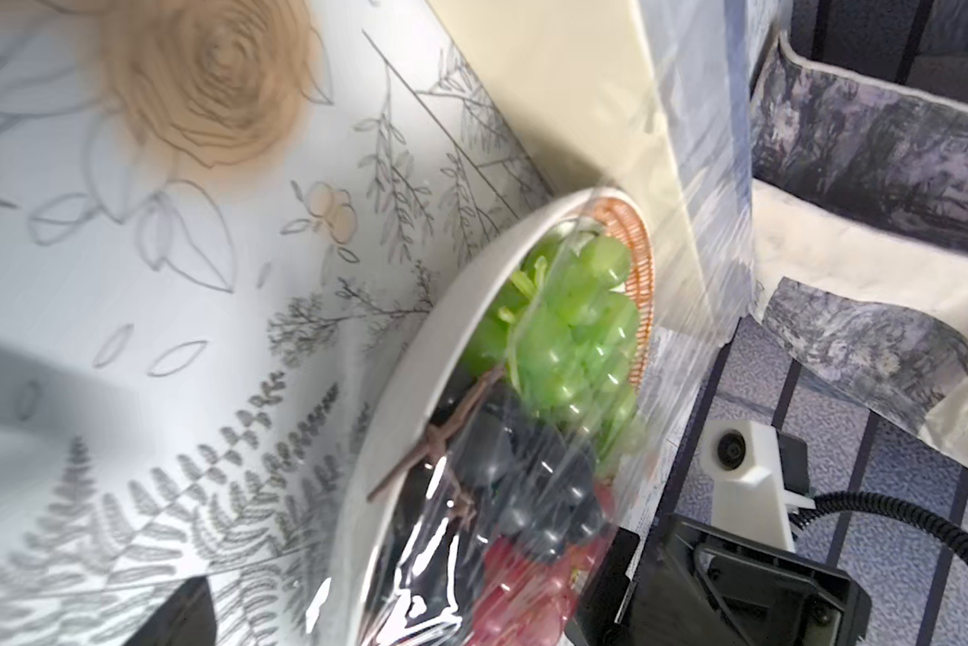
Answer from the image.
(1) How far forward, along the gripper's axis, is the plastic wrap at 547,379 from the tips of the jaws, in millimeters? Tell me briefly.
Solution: Roughly 80 millimetres ahead of the tips.
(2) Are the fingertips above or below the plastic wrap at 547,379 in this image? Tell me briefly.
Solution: In the image, the fingertips are below the plastic wrap at 547,379.
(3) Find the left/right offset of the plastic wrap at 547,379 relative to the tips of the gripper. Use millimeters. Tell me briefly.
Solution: 39 millimetres right.
